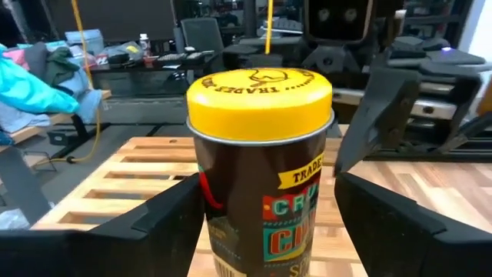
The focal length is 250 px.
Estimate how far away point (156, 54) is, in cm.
234.3
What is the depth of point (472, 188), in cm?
40.7
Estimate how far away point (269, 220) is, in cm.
8.5
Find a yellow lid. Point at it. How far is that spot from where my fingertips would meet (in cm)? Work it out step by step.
Where the fingertips would meet: at (271, 185), depth ≈ 11.0 cm
Yellow lid: at (255, 104), depth ≈ 6.6 cm
Forward = object depth − fingertip depth = 6.6 − 11.0 = -4.4 cm
Right of the fingertips ≈ -0.8 cm
Down from the fingertips ≈ -2.9 cm
Straight-line distance = √(forward² + right² + down²) = √((-4.4)² + (-0.8)² + (-2.9)²) = 5.3 cm
